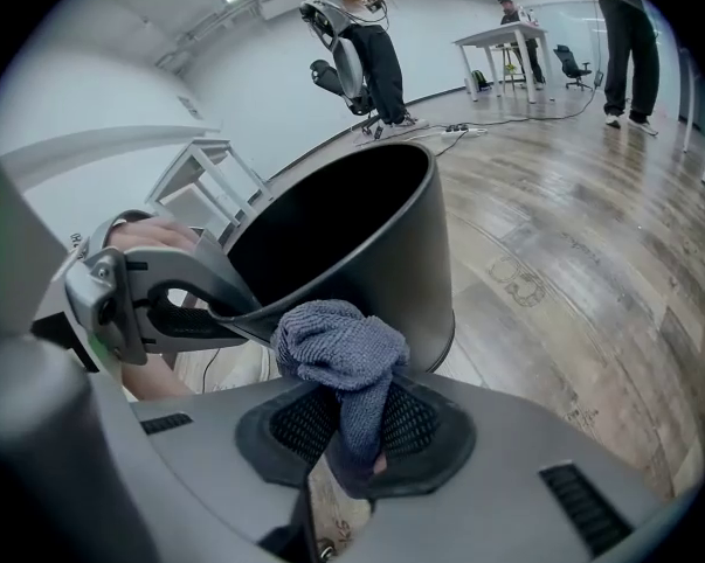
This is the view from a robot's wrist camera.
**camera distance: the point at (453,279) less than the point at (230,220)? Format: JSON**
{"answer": true}

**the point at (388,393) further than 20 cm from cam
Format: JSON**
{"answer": false}

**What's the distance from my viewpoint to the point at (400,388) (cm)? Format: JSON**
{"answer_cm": 7.6}

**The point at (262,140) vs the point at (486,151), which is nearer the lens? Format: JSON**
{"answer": "point at (486,151)"}

